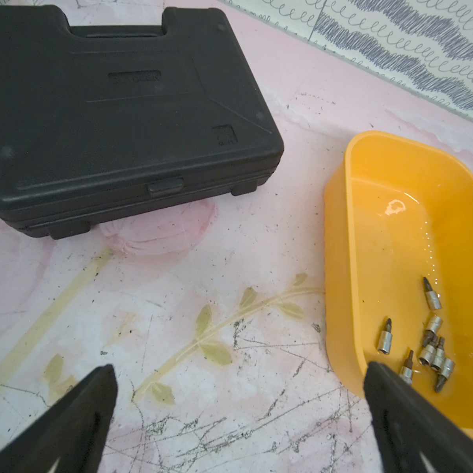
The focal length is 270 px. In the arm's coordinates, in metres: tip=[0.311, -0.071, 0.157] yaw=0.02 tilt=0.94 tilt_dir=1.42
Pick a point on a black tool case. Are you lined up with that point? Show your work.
Black tool case: pixel (125, 117)
Going straight down, the gripper lands at: (201, 374)
Gap right in the picture ≈ -0.079 m
Gap up in the picture ≈ 0.172 m
Picture right, in the arm's axes = (cos(yaw), sin(yaw)) = (cos(0.02), sin(0.02)) = (1.000, 0.020)
Picture up, in the arm's axes = (-sin(yaw), cos(yaw)) = (-0.020, 1.000)
Move = gap right × picture right + gap up × picture up = -0.079 × (1.000, 0.020) + 0.172 × (-0.020, 1.000) = (-0.082, 0.170) m
New position = tip + move = (0.311, -0.071) + (-0.082, 0.170) = (0.229, 0.099) m
Length of the move = √((-0.082)² + 0.170²) = 0.189 m
Lined up (within 0.02 m)? 0.189 ≥ 0.02, so no
